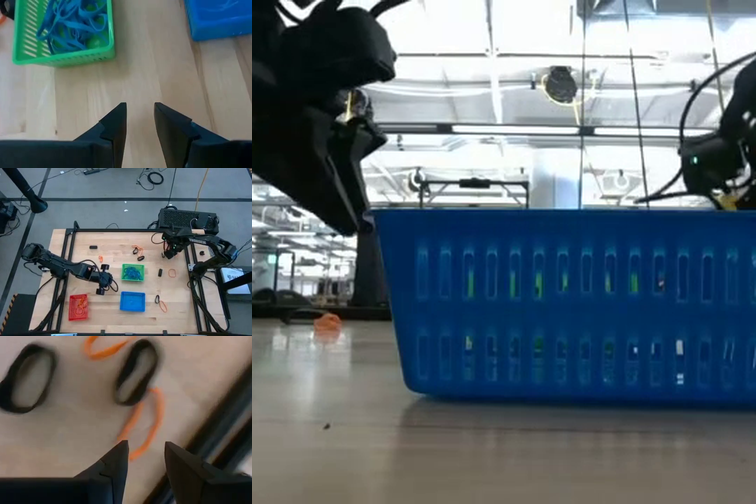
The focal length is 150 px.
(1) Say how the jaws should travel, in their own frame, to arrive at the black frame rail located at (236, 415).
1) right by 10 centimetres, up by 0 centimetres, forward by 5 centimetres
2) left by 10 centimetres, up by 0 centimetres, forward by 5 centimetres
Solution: 1)
